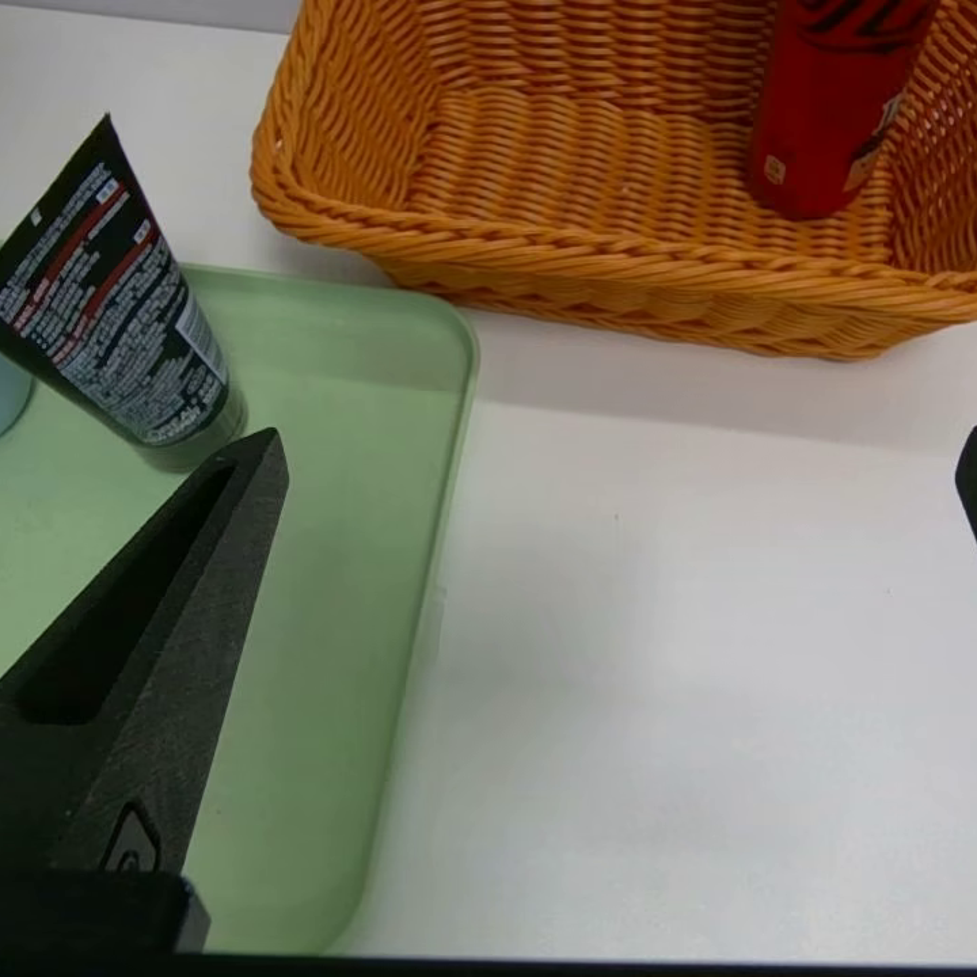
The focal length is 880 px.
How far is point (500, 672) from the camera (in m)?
0.329
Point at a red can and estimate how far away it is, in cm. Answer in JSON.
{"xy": [846, 42], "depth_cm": 31.6}
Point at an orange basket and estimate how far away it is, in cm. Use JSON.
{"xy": [502, 137], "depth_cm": 42.8}
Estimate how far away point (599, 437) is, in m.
0.371
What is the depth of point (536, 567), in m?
0.346
